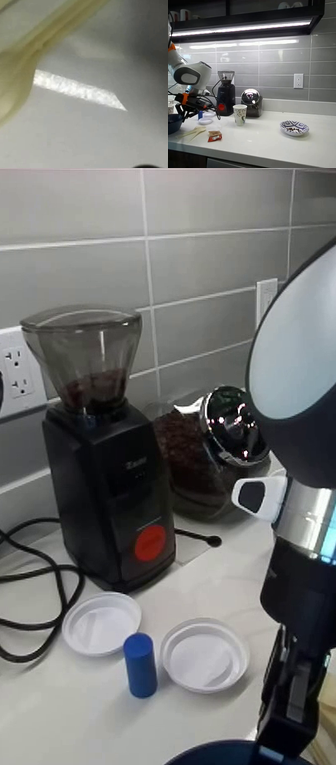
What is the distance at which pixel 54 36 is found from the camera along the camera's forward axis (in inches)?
6.96

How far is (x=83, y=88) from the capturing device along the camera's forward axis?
0.634 feet

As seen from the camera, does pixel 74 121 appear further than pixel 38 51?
Yes

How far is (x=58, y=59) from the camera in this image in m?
0.18

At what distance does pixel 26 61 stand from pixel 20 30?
1.4 centimetres

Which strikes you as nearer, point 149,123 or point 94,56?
point 94,56

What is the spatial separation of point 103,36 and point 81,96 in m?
0.03

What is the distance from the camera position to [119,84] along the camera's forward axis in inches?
7.79

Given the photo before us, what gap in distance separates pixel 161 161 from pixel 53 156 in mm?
66

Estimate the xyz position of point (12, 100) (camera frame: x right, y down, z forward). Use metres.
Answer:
(-0.030, 0.007, 0.175)

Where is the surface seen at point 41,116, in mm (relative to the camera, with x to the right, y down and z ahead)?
(-20, 15, 194)

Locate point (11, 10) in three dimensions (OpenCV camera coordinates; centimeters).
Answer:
(-2.8, -2.9, 16.5)

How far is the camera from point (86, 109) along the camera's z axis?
199mm

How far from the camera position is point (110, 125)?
0.21 metres

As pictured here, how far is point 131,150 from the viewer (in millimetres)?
219

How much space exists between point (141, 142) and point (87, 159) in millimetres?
32

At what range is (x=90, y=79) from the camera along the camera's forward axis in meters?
0.19

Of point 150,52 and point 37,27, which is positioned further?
point 150,52

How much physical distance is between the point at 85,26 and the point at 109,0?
0.02 meters

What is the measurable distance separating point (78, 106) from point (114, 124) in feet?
0.08

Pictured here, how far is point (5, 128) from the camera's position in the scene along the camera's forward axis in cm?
19.1
